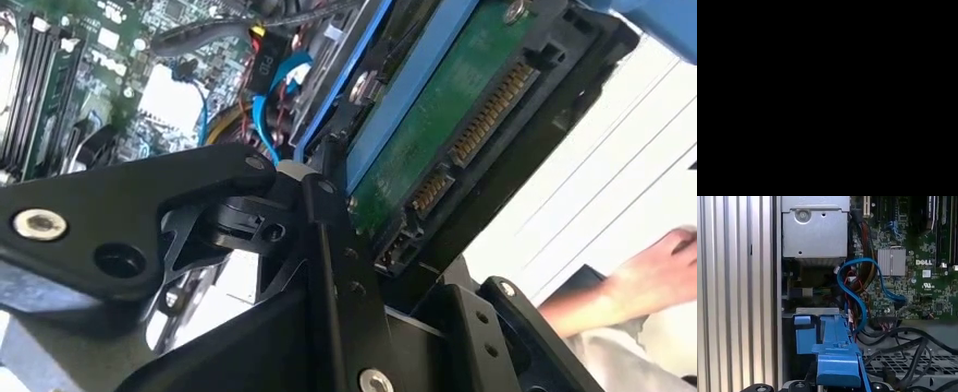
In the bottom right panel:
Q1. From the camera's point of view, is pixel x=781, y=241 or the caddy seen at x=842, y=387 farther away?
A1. pixel x=781, y=241

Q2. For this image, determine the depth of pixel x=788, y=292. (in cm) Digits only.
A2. 24.6

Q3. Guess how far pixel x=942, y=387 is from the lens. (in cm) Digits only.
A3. 28.5

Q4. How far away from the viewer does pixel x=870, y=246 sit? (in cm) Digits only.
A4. 30.3

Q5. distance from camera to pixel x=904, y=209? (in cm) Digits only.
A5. 37.0

